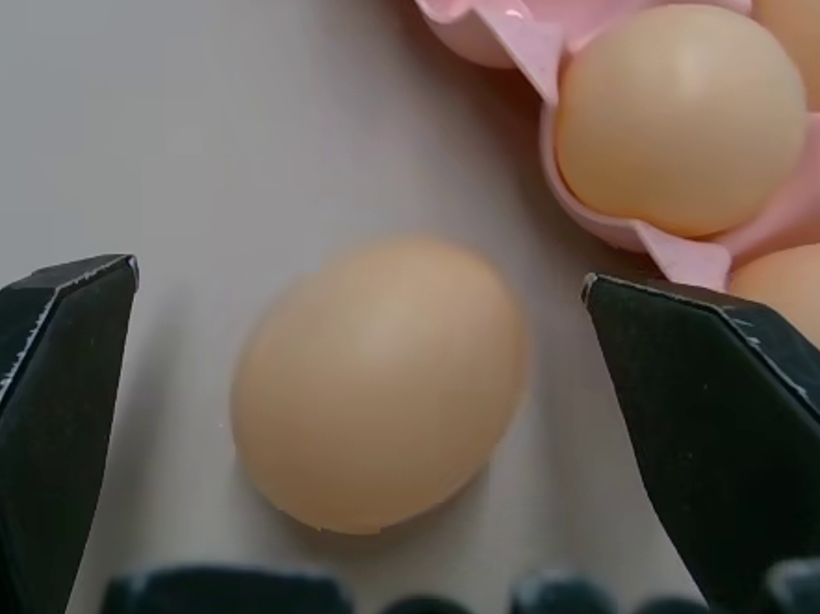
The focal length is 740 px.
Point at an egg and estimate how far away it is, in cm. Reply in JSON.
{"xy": [381, 377], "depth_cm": 9.3}
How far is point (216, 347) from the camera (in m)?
0.122
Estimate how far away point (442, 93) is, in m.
0.153
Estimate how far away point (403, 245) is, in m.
0.106
